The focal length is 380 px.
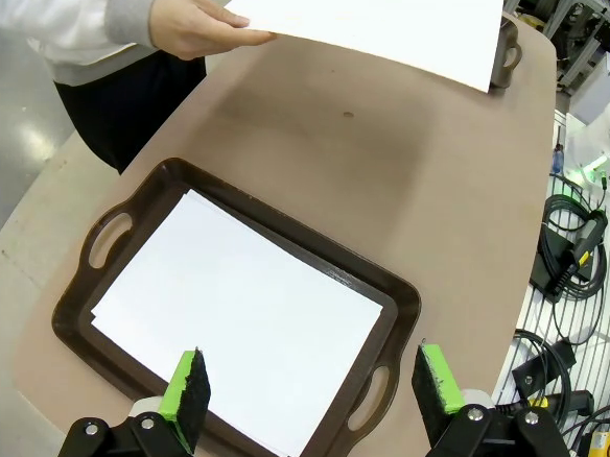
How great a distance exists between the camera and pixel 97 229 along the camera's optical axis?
0.434 metres

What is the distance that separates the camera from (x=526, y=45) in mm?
721

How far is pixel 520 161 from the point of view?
571 mm

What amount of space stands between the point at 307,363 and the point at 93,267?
299 millimetres

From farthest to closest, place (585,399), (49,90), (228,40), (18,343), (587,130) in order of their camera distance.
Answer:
(49,90), (587,130), (585,399), (18,343), (228,40)

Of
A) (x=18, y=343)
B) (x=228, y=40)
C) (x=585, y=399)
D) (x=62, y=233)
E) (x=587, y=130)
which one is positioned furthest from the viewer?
(x=62, y=233)

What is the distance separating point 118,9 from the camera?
12.97 inches

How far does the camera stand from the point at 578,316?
0.618m

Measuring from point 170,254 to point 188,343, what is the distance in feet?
0.383

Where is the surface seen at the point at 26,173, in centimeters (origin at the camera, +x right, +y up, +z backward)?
(-132.5, 27.2, -143.8)

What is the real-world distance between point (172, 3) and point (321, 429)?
49.5 centimetres

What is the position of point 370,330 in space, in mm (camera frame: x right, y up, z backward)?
(79, -123, -441)

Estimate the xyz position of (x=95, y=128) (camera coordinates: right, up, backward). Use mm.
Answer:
(-426, 206, -668)

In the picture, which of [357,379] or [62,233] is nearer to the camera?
[357,379]

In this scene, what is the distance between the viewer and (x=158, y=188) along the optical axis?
1.595 ft

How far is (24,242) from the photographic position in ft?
4.368

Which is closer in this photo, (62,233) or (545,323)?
(545,323)

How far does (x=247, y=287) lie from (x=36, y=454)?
1.427 m

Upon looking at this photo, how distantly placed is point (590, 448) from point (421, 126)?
69.0 centimetres

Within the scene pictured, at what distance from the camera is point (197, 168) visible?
0.482 m

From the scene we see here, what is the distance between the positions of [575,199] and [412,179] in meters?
0.515

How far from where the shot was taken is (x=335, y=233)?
492 mm

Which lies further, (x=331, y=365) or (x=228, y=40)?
(x=331, y=365)
